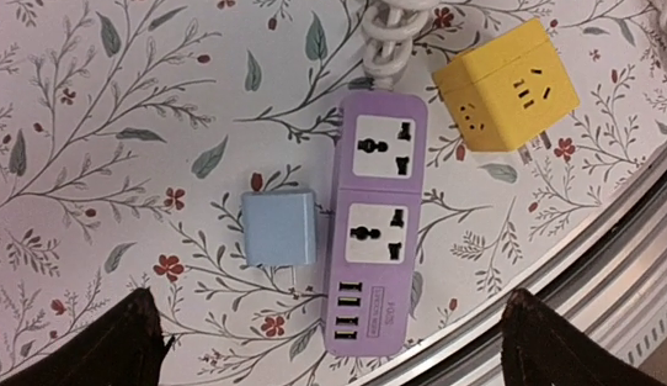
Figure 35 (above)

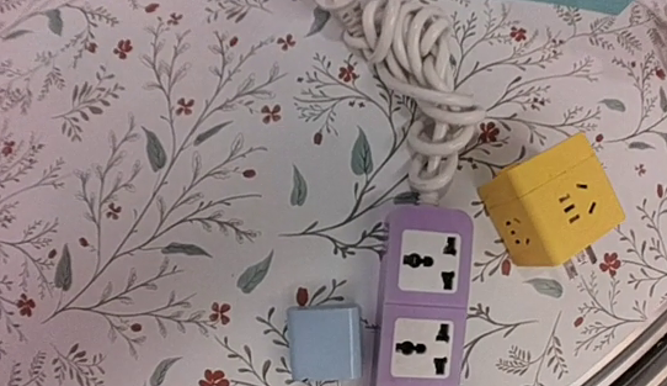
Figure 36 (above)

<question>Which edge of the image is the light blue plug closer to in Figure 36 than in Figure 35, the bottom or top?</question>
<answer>Bottom</answer>
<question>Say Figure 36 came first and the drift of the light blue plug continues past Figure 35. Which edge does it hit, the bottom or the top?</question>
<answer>The top</answer>
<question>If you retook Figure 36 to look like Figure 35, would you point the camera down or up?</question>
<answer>Down</answer>
